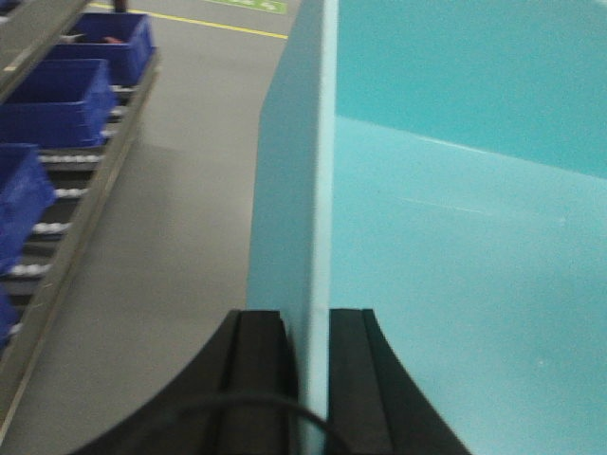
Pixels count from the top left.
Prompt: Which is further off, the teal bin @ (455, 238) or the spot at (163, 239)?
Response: spot at (163, 239)

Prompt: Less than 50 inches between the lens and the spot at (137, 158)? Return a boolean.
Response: False

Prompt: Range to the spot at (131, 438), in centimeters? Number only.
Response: 7

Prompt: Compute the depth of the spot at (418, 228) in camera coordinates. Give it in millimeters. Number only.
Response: 241

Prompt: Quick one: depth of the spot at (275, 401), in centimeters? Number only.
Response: 8

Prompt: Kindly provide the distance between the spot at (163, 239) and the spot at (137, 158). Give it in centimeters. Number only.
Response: 43

